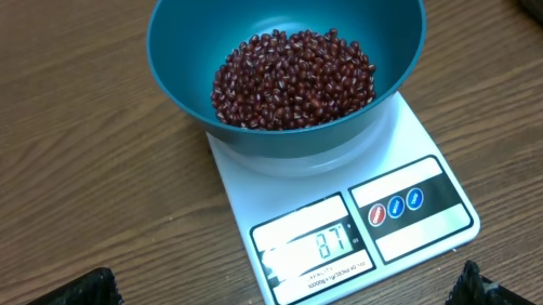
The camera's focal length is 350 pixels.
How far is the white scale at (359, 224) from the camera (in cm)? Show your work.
Actual size ≈ 15.1 cm
Edges: (240, 231), (443, 155)
Apparent size = √((443 - 240)² + (231 - 155)²) = 217 px
Distance from the camera = focal length × actual size / apparent size = 350 × 15.1 / 217 = 24.4 cm
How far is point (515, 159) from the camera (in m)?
0.26
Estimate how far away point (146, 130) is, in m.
0.30
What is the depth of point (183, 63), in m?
0.24
